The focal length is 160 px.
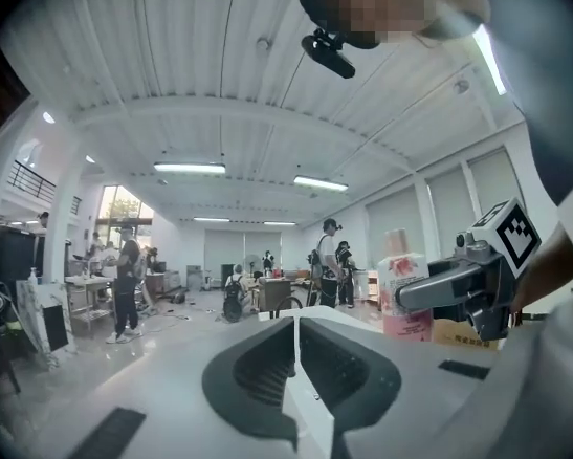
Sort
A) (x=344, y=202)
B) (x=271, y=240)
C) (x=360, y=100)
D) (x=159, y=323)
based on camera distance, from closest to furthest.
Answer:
(x=360, y=100)
(x=159, y=323)
(x=344, y=202)
(x=271, y=240)

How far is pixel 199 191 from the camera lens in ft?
12.75

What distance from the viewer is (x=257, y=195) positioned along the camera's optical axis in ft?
14.35

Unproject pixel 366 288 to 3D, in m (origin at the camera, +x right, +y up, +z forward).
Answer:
(1.908, -1.419, 3.376)

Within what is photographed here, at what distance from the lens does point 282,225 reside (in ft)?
17.63

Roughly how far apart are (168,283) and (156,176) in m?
3.55

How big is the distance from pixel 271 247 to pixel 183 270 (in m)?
3.15

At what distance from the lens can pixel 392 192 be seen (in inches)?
132.20

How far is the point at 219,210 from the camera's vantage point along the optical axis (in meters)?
5.05

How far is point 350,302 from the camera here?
3298mm

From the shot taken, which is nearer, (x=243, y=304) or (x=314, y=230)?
(x=243, y=304)

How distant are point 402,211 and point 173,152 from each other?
16.042 ft

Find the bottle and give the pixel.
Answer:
(403, 267)

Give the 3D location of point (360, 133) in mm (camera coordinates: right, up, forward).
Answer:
(1140, 1523, 2134)

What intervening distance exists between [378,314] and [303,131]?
11.561 ft

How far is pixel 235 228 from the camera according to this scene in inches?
210.44

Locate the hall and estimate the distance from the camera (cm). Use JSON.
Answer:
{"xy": [329, 261], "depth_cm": 194.6}

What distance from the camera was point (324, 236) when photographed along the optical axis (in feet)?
6.90

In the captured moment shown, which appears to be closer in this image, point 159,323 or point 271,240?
point 159,323
